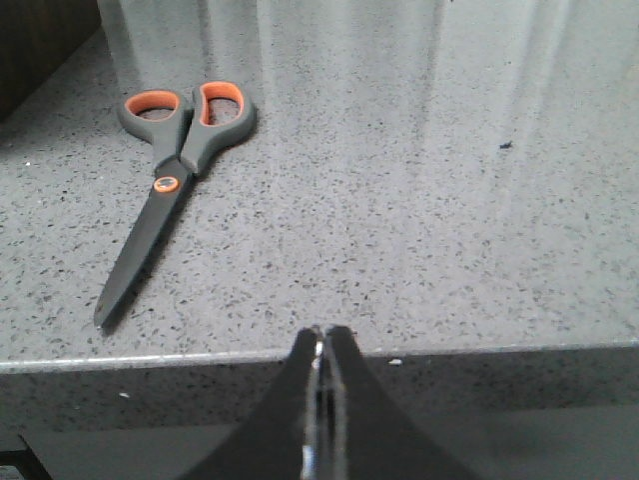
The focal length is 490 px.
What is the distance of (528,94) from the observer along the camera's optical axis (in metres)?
0.336

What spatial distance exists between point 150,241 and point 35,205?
7.2cm

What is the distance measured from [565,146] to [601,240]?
86 mm

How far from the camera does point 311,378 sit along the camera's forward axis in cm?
8.9

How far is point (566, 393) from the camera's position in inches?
6.96

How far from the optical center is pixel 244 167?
0.847 feet

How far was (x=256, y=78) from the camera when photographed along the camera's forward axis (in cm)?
35.6

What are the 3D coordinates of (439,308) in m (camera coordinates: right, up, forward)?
(0.043, -0.029, 0.180)

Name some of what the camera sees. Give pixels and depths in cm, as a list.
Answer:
- scissors (170, 175): 23.6 cm

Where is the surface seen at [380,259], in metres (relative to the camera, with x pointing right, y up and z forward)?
(0.024, -0.012, 0.201)

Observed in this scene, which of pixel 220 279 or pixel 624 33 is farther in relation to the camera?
pixel 624 33

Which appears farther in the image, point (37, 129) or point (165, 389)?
point (37, 129)

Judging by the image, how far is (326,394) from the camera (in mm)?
92

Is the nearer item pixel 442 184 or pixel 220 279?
pixel 220 279

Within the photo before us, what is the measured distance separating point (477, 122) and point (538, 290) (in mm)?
145

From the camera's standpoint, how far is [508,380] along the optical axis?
17.2 centimetres

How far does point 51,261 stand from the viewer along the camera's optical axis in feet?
0.653

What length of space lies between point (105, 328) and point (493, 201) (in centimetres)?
17.6
